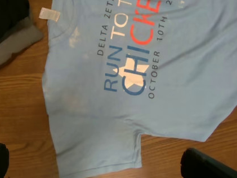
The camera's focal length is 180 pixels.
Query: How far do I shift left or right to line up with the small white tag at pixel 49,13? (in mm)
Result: left 110
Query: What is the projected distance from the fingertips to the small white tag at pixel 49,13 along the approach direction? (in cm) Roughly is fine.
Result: 39
